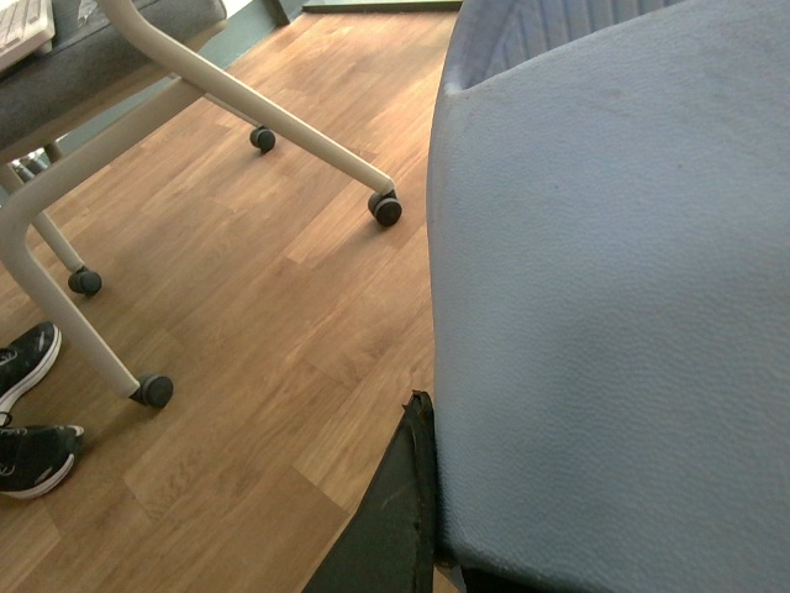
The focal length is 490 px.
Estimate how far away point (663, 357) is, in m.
0.062
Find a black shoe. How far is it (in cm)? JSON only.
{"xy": [33, 445], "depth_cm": 72.1}
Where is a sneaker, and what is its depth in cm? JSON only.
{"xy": [33, 345], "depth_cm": 89.7}
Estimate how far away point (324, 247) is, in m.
0.871
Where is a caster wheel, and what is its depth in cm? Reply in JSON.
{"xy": [385, 209], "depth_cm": 81.6}
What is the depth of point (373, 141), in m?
1.023
